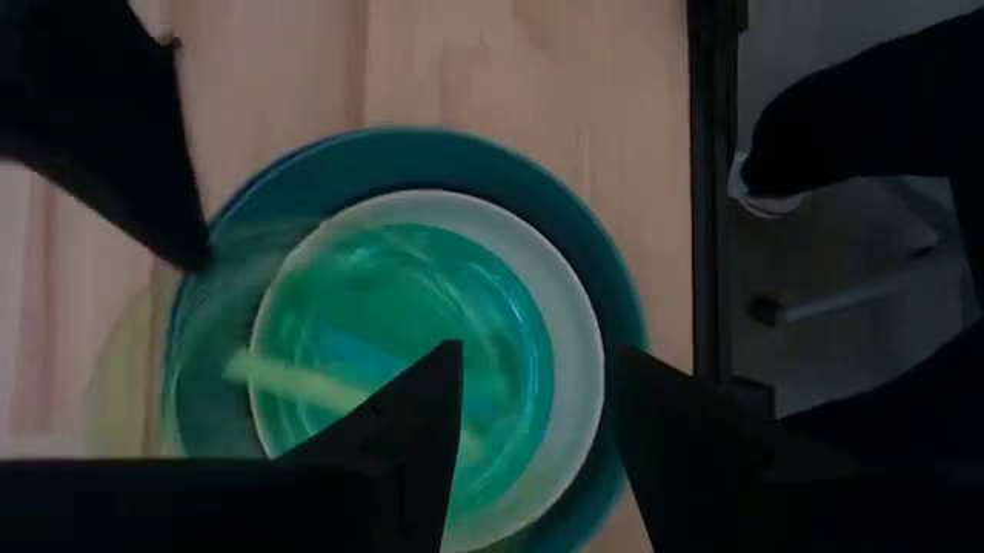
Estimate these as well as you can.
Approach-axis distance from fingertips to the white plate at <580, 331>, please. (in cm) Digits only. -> 13.5
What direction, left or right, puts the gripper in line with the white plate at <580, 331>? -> right
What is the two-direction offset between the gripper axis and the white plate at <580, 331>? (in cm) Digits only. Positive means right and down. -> 3.3, 5.5
